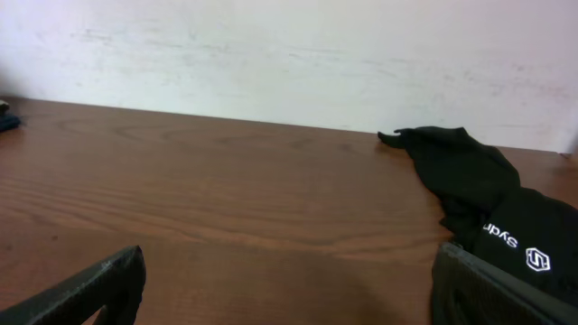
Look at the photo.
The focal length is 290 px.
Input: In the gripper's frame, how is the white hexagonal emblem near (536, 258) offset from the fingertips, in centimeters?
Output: right: 24.0 cm, down: 13.0 cm, forward: 14.5 cm
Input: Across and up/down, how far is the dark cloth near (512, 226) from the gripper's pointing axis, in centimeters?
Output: right: 23.5 cm, down: 11.6 cm
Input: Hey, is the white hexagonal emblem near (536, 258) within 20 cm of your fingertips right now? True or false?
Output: false
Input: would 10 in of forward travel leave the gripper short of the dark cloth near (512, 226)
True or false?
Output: false
